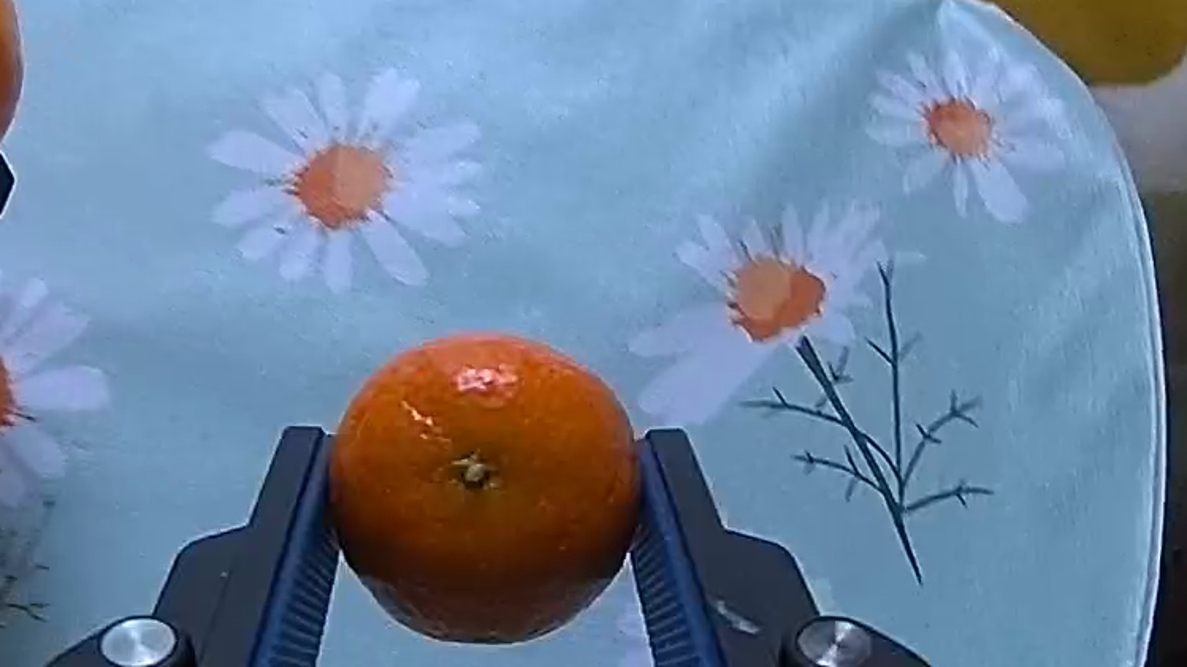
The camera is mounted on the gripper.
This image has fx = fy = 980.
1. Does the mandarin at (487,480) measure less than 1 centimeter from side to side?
no
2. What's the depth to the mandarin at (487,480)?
From the lens, the mandarin at (487,480) is about 9.8 centimeters away.
